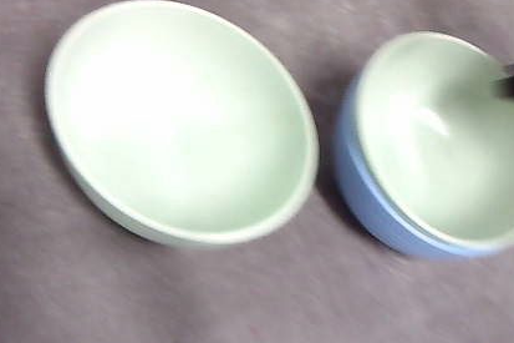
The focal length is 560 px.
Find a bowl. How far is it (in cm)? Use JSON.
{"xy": [183, 126], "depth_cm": 34.6}
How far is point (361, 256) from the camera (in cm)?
37.6
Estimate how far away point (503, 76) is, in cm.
38.6
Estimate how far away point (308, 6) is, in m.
0.44
